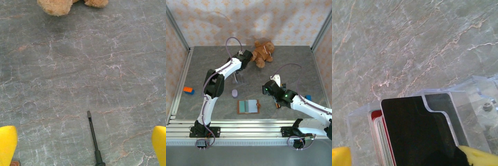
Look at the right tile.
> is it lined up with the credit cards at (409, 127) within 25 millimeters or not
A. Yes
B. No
A
